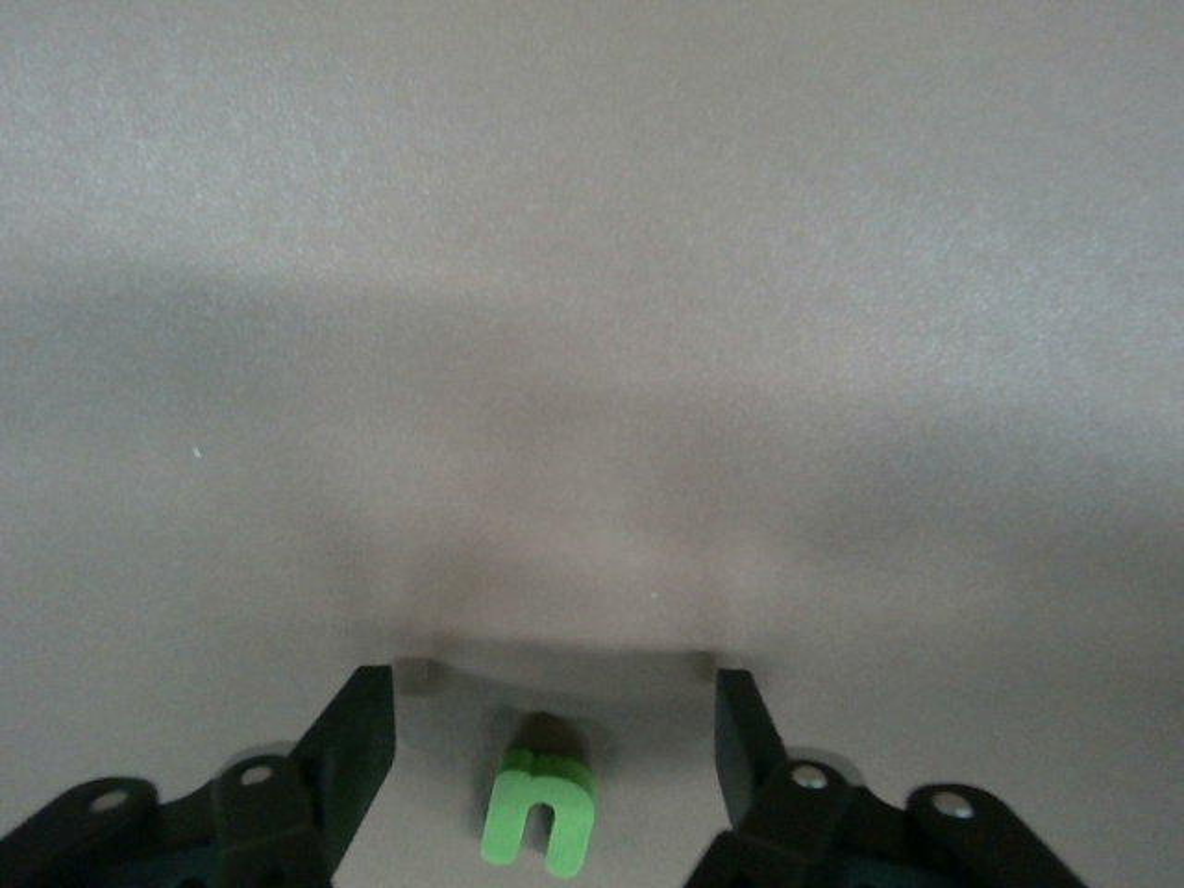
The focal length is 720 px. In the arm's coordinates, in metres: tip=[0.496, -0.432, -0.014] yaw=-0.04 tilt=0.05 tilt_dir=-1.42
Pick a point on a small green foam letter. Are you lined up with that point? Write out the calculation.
Small green foam letter: at (552, 781)
Going straight down, the gripper lands at: (552, 723)
Error right in the image ≈ 0.000 m
Error up in the image ≈ -0.005 m
Image right, in the arm's axes = (cos(yaw), sin(yaw)) = (cos(-0.04), sin(-0.04)) = (0.999, -0.040)
Image up, in the arm's axes = (-sin(yaw), cos(yaw)) = (0.040, 0.999)
Move = error right × image right + error up × image up = 0.000 × (0.999, -0.040) + (-0.005) × (0.040, 0.999) = (0.000, -0.005) m
New position = tip + move = (0.496, -0.432) + (0.000, -0.005) = (0.496, -0.437) m
Distance to move = √(0.000² + (-0.005)²) = 0.005 m
Lined up (within 0.02 m)? 0.005 < 0.02, so yes
